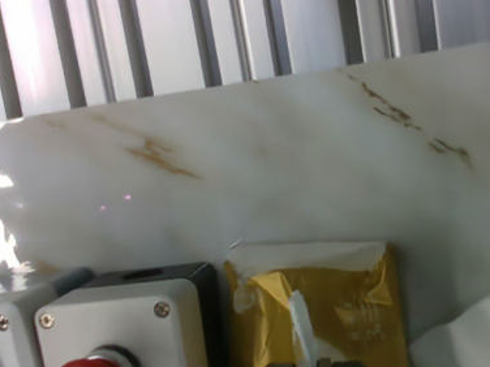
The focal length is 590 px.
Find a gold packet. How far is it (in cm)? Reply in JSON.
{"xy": [342, 272], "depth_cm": 28.7}
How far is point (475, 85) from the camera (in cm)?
31.1
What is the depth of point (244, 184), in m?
0.331
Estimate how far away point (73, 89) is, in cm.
33.5
